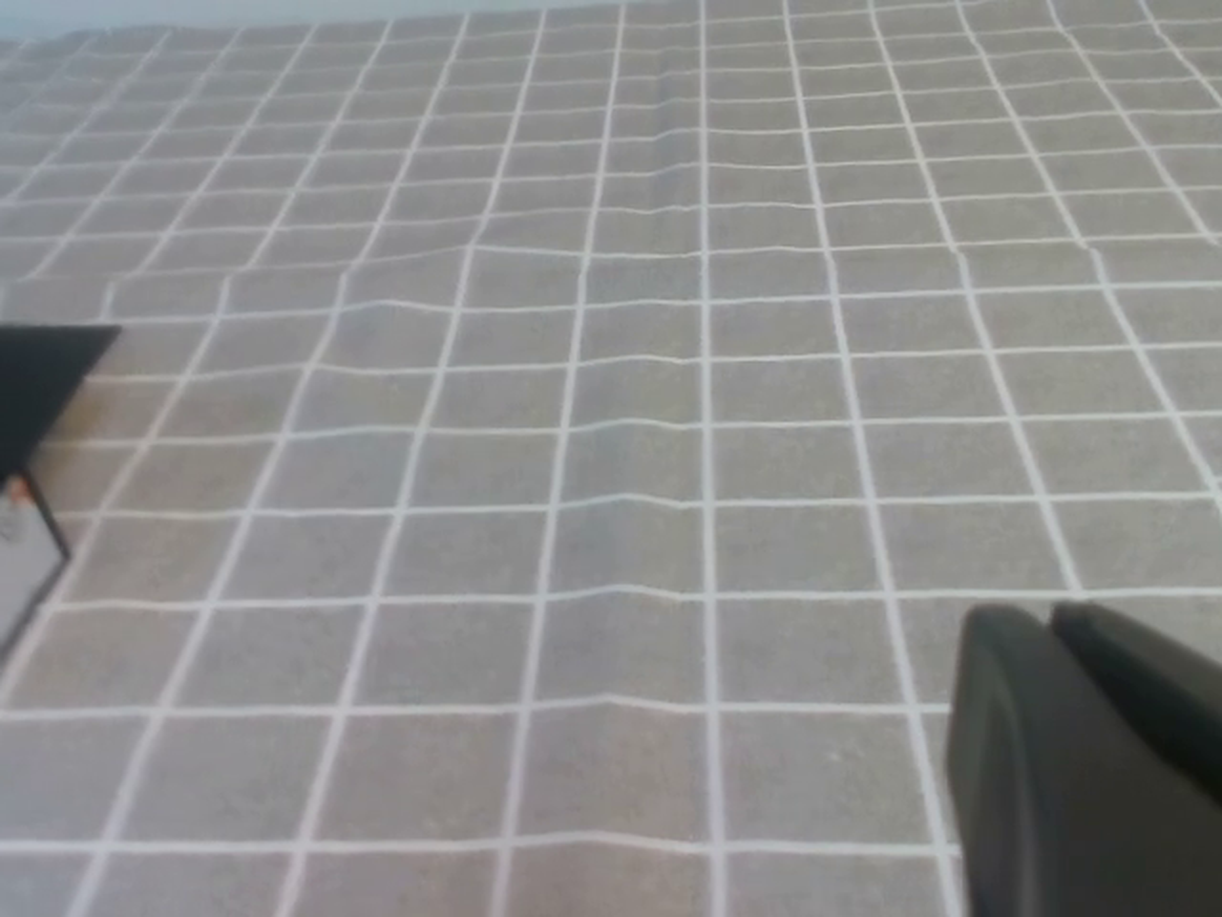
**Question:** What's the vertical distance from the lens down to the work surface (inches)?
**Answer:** 9.2 in.

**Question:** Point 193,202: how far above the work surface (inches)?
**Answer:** 0.0 in.

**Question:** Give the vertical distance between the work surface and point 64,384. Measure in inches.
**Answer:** 1.4 in.

